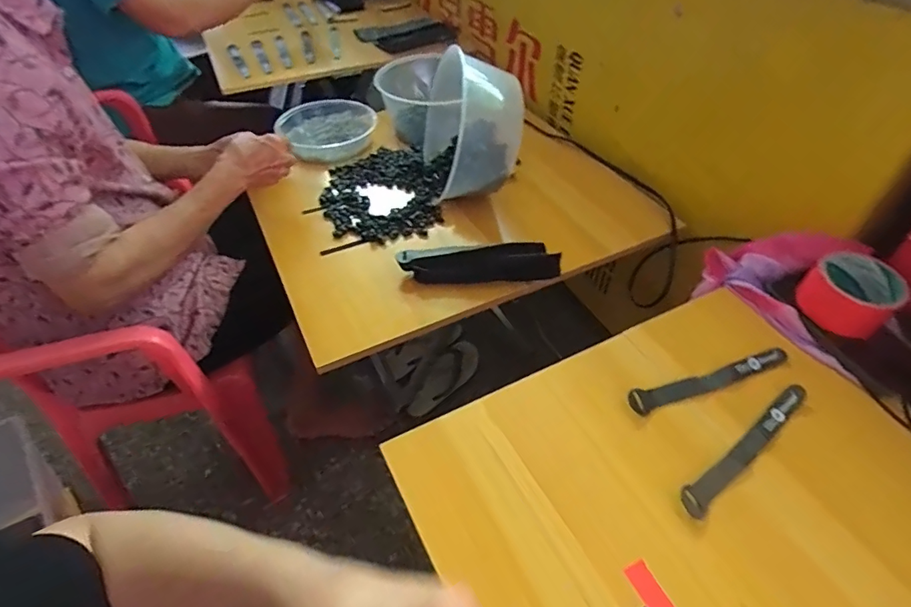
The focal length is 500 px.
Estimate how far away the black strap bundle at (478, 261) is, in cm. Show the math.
Edge pixels: (399, 267), (561, 258)
Physical size ≈ 22.0 cm
Size in pixels = sqrt((561 - 399)^2 + (267 - 258)^2) = 162 px
Depth = focal length * physical size / size in pixels = 500 * 22.0 / 162 = 67.9 cm
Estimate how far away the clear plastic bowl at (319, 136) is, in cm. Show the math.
Edge pixels: (273, 126), (376, 126)
Physical size ≈ 20.0 cm
Size in pixels = 376 - 273 = 103 px
Depth = focal length * physical size / size in pixels = 500 * 20.0 / 103 = 97.1 cm
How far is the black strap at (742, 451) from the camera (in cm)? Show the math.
Edge pixels: (797, 384), (686, 512)
Physical size ≈ 15.9 cm
Size in pixels = sqrt((797 - 686)^2 + (512 - 384)^2) = 169 px
Depth = focal length * physical size / size in pixels = 500 * 15.9 / 169 = 47.0 cm
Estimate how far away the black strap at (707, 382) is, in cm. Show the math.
Edge pixels: (629, 406), (787, 358)
Physical size ≈ 17.1 cm
Size in pixels = sqrt((787 - 629)^2 + (406 - 358)^2) = 165 px
Depth = focal length * physical size / size in pixels = 500 * 17.1 / 165 = 51.8 cm
